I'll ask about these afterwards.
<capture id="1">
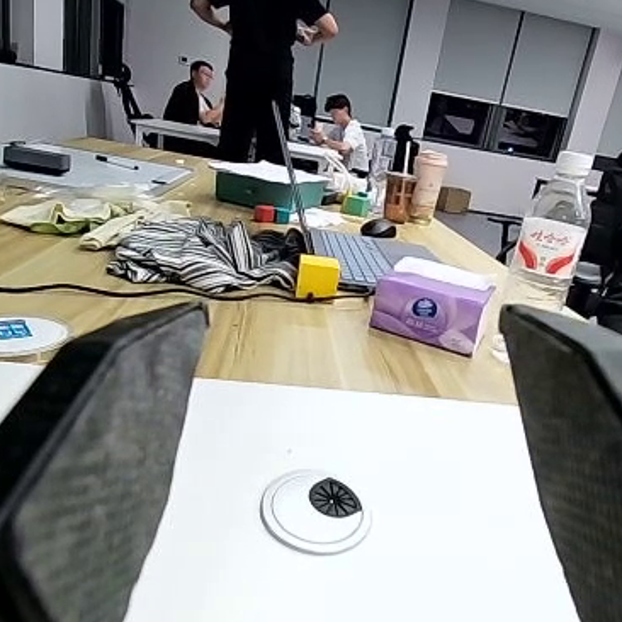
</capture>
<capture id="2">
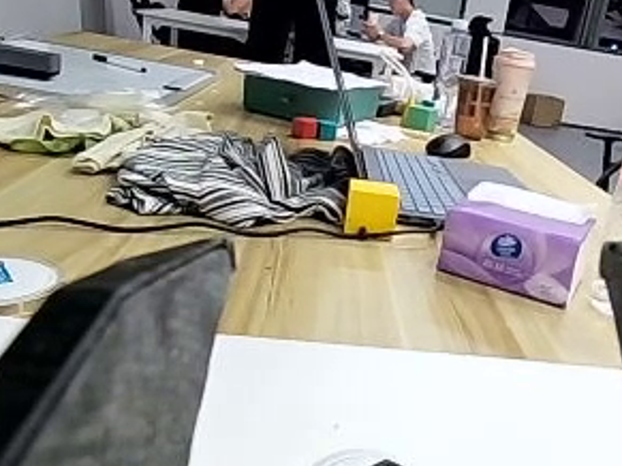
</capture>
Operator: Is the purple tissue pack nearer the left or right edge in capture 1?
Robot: Right
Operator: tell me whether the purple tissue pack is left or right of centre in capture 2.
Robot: Right
